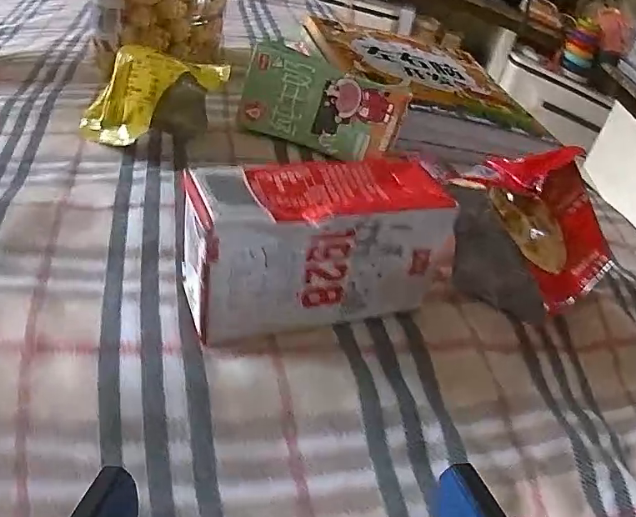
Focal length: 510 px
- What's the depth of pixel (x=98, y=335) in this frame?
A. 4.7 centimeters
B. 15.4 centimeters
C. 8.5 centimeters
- B
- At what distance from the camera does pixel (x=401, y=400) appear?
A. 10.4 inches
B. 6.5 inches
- B
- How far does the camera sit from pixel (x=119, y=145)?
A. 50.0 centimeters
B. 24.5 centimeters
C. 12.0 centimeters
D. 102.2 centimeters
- B
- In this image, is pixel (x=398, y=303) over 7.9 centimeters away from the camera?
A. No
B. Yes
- B
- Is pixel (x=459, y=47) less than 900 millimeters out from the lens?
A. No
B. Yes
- A
